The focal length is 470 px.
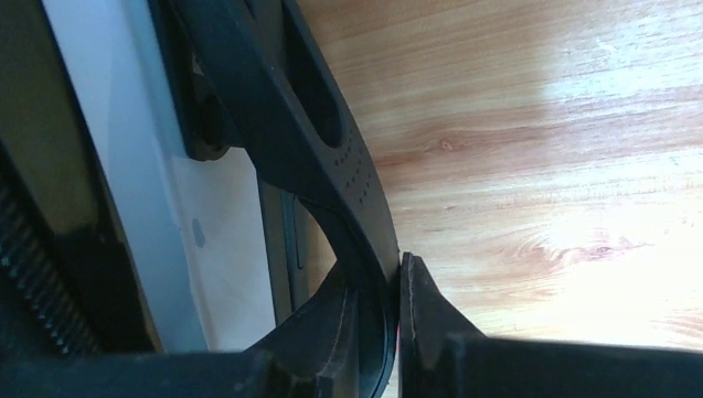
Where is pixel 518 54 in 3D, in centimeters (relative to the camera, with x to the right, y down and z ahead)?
(5.0, -4.3, 13.9)

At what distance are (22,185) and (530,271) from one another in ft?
0.556

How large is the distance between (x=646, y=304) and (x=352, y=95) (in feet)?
0.458

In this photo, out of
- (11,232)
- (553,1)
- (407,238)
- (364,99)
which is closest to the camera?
(11,232)

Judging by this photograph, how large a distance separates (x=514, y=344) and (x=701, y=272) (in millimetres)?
173

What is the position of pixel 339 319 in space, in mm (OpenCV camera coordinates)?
(-2, 23, 91)

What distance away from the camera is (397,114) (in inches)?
6.45

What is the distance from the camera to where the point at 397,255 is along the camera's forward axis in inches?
4.80

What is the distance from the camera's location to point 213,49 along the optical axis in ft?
0.294

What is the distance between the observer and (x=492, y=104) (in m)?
0.151

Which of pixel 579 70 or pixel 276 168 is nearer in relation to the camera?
pixel 276 168

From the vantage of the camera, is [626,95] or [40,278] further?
[626,95]

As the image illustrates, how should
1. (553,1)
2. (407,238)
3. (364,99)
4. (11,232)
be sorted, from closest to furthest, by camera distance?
1. (11,232)
2. (553,1)
3. (364,99)
4. (407,238)

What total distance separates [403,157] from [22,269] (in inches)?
4.91

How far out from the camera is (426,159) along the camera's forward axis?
0.561ft

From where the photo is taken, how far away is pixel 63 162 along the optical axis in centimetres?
7.8

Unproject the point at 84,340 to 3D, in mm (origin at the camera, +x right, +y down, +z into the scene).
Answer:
(-46, 25, 84)

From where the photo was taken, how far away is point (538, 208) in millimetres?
168

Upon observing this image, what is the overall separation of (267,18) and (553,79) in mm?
91

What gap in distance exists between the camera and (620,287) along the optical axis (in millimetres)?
177

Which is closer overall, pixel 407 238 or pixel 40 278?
pixel 40 278

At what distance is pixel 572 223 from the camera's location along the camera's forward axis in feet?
0.548

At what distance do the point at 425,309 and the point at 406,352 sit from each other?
0.023 metres
